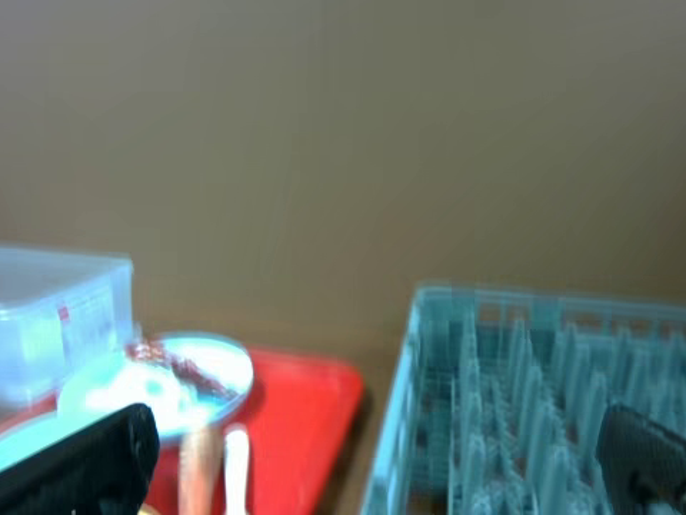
(1) Along the line the hand is pointing, how far ahead of the fingertips does the red tray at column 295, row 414 lie?
Solution: 0.288 metres
(2) Side offset from my fingertips to the red tray?
Solution: 0.086 metres to the left
